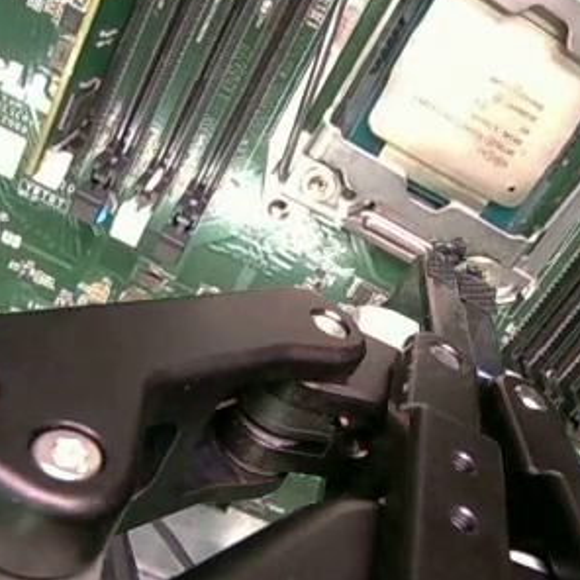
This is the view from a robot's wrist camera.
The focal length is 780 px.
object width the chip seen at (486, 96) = 4.3 cm
